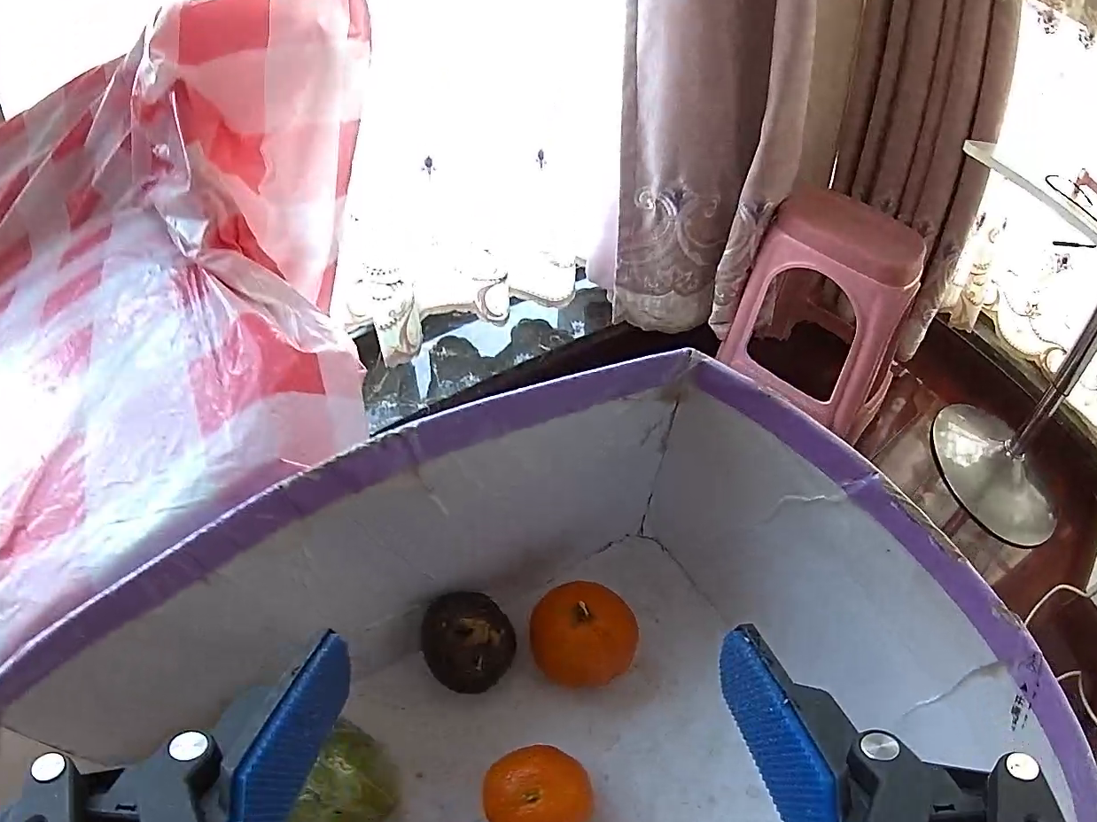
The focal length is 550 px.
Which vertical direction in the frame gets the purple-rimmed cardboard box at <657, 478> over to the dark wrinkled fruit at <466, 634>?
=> down
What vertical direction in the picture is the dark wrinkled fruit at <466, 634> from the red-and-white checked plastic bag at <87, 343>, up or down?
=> down
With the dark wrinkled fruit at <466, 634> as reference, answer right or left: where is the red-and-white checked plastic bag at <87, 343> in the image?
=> left
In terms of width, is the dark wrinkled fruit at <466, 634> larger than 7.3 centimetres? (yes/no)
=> No.
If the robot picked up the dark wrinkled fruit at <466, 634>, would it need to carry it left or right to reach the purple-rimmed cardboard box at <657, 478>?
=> right
